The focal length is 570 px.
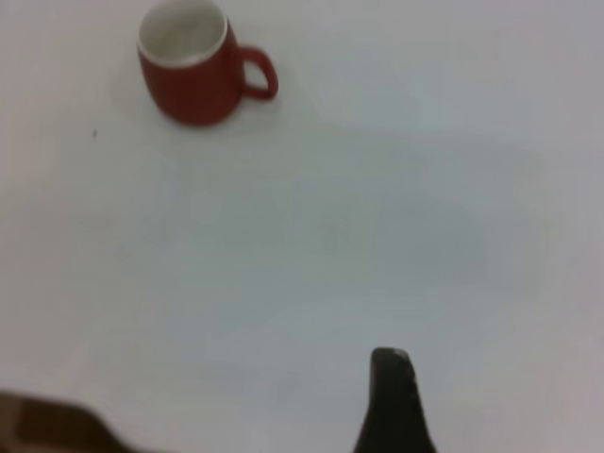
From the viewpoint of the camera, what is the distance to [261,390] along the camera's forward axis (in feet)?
1.498

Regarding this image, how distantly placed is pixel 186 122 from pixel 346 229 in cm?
18.5

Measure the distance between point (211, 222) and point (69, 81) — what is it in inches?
8.77

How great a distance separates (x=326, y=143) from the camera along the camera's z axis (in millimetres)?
546

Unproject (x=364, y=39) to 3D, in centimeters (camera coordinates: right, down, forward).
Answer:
(7.0, -19.8, 59.5)

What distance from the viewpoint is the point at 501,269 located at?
489 mm

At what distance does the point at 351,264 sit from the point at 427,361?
0.331ft

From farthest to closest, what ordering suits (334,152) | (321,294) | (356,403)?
(334,152) → (321,294) → (356,403)

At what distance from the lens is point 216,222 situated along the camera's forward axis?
1.700ft

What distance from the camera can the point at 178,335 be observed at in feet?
1.566

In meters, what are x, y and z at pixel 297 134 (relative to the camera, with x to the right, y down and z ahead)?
(0.001, -0.093, 0.552)

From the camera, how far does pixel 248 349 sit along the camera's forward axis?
47.0 cm

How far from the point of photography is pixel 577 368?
45.4 centimetres

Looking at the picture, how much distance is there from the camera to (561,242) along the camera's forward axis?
497 millimetres

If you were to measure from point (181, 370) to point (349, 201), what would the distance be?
0.676 feet

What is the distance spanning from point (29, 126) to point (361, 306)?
0.367m

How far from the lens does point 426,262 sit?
49.4 cm

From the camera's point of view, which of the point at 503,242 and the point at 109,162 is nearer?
the point at 503,242

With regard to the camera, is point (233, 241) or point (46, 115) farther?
point (46, 115)

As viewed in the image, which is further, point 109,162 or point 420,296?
point 109,162

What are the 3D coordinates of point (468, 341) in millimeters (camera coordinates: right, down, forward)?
(139, 89, 466)

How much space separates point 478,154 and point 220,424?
0.329 meters

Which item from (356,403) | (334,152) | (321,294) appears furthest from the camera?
(334,152)
